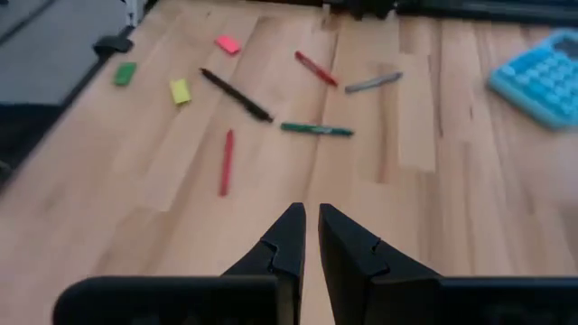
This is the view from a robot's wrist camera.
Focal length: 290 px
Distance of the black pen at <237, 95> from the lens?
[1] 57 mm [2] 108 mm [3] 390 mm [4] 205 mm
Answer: 3
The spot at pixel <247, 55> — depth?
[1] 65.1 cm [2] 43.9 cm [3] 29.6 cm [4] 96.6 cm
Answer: 2
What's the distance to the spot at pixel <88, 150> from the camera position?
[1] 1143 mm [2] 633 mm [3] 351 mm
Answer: 3
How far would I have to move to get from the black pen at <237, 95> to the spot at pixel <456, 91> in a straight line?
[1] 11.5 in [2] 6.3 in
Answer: 1
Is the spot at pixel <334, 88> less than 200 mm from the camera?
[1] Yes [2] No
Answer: 2
